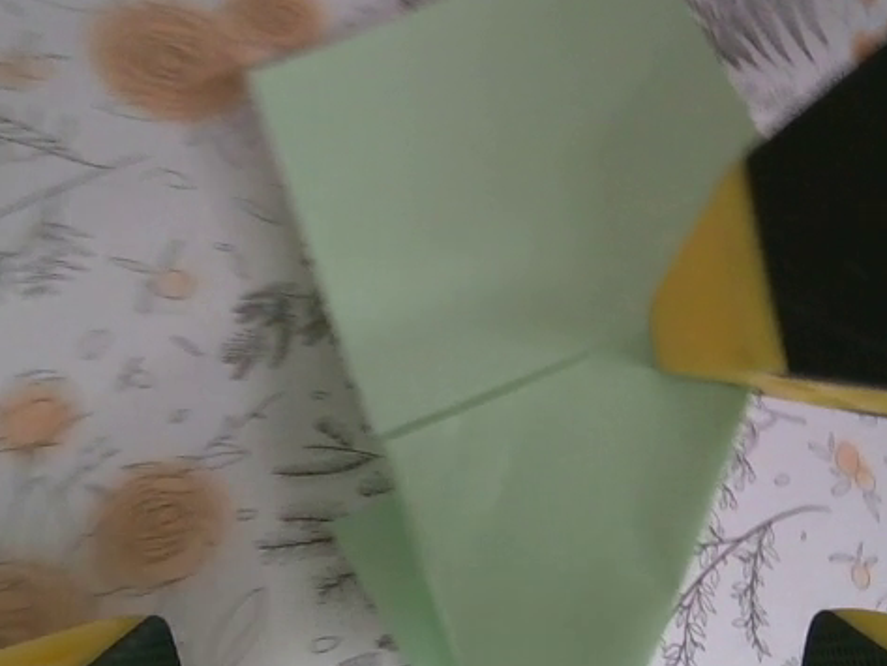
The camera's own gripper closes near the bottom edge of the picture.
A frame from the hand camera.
- What lateral offset separates the paper plane located at <507, 304> from the gripper's fingertips?
- 5 mm right
- How far in the gripper's pointing direction does the paper plane located at <507, 304> lie beyond the fingertips?
- 85 mm
